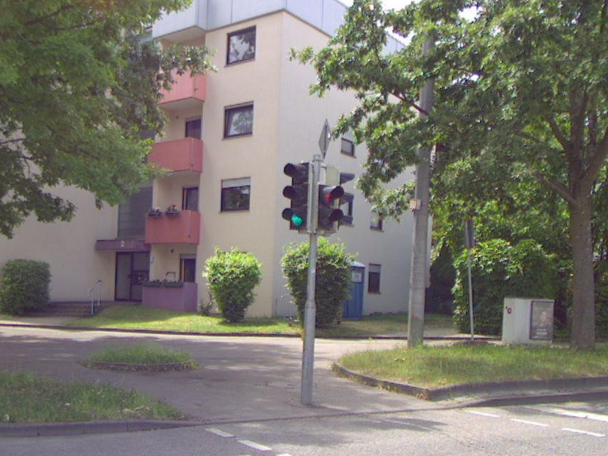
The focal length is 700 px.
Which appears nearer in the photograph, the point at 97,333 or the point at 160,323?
the point at 97,333

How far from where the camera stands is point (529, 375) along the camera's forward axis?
39.3ft

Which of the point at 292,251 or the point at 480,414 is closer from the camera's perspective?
the point at 480,414

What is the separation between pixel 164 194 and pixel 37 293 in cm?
2607

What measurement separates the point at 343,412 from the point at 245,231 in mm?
17365

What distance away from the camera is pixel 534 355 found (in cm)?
1370

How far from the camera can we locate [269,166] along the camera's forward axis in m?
25.7

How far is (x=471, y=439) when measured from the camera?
762 cm

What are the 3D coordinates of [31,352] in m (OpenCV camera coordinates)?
(-1.35, 0.59, 3.26)

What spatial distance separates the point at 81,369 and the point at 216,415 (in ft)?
16.7

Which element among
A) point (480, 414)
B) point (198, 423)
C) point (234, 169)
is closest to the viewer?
point (198, 423)

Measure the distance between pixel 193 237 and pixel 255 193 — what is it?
3.17m

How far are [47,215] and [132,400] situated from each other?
3122mm

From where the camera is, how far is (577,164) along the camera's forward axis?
16.4 m

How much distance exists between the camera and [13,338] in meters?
3.21

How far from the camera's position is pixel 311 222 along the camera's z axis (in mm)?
9689

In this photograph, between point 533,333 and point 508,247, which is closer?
point 533,333

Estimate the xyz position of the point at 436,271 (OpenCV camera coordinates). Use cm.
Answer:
(613, 205, 3471)

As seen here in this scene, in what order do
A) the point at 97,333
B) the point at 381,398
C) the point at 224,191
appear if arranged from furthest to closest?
the point at 224,191, the point at 381,398, the point at 97,333

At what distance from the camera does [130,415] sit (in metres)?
7.56

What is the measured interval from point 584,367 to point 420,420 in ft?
17.1

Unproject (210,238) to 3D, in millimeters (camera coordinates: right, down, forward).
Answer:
(-3628, 344, 26881)

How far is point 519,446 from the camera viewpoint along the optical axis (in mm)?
7519
